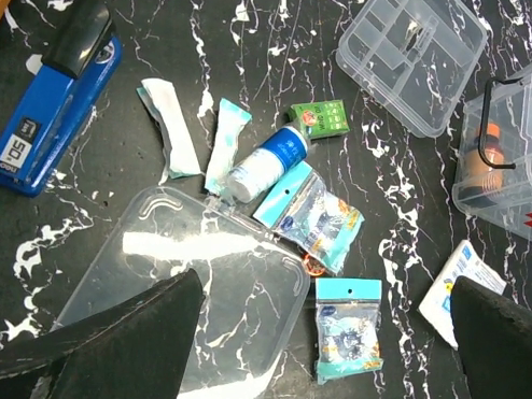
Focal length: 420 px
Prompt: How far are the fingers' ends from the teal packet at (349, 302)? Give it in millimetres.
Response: approx. 267 mm

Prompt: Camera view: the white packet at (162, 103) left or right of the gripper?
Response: left

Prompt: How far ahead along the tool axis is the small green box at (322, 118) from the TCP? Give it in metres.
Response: approx. 0.27 m

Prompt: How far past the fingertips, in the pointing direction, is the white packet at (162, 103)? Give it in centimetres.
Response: approx. 23 cm

